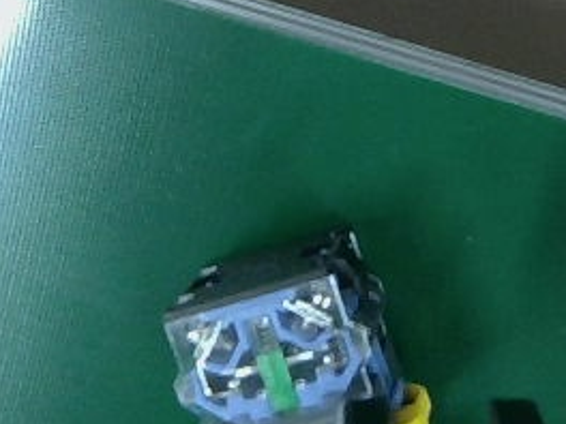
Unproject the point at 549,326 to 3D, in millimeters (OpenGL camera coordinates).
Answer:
(54, -23, -203)

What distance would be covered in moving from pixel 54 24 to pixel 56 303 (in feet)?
0.191

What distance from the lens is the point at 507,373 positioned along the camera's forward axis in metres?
0.207

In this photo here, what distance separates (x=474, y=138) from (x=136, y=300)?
0.078m

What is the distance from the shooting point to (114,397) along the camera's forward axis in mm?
219

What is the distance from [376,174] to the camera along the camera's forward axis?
198 millimetres

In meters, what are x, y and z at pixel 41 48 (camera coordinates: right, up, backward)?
(-0.048, 0.033, -0.199)

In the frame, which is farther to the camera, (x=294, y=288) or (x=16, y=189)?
(x=16, y=189)

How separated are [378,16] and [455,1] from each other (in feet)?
0.067

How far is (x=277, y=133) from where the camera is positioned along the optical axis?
0.198 meters

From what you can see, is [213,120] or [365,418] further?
[213,120]

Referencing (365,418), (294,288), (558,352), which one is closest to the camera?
(365,418)

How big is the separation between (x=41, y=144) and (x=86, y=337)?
4.2cm

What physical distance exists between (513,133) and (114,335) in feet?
0.303

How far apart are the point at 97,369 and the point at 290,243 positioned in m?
0.050

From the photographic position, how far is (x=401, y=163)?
197mm

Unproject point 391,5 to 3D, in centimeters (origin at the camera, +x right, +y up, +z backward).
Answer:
(2.8, 5.4, -25.6)

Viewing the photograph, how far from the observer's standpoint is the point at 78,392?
22.0 centimetres

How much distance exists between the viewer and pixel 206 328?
0.620ft

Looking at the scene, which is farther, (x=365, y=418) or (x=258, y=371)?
(x=258, y=371)

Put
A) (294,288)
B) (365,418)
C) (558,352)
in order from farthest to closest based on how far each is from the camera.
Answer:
(558,352)
(294,288)
(365,418)

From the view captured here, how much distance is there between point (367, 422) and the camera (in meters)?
0.158

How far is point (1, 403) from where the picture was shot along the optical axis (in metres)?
0.223
